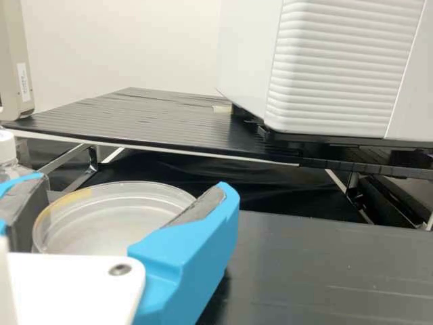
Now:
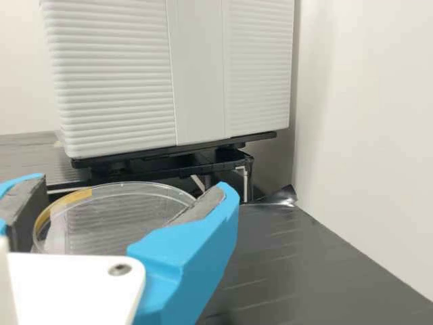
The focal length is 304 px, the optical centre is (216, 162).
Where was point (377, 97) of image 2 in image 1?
out of view
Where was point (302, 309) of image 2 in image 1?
out of view
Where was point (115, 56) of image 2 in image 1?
[357, 25]
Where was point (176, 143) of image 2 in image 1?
[384, 136]
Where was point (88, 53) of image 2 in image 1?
[331, 18]
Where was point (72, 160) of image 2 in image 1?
[269, 131]
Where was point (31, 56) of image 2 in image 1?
[195, 19]
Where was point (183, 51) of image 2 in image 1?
[432, 29]
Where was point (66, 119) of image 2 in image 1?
[285, 88]
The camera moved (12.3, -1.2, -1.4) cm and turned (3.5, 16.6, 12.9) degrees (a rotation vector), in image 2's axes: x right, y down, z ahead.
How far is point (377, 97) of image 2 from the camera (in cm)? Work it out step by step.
In image 1: out of view, so can't triangulate
Depth ≈ 35.4 cm
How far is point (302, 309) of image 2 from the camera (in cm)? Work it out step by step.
In image 1: out of view, so can't triangulate
Depth ≈ 16.7 cm
